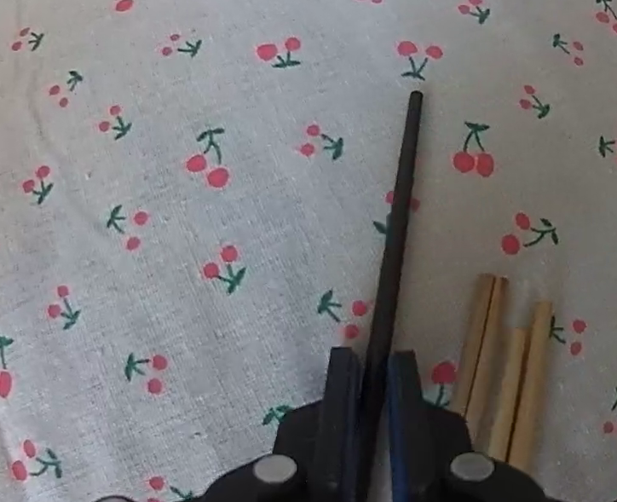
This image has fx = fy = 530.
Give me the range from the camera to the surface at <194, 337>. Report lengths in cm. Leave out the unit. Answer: 13.1
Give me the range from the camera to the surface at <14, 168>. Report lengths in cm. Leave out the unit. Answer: 14.4
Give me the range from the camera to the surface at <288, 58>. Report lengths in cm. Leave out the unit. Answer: 15.3
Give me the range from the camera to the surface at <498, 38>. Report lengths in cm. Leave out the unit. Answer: 15.4
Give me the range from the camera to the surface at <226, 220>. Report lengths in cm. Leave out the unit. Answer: 13.9
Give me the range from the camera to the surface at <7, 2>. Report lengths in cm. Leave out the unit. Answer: 16.1
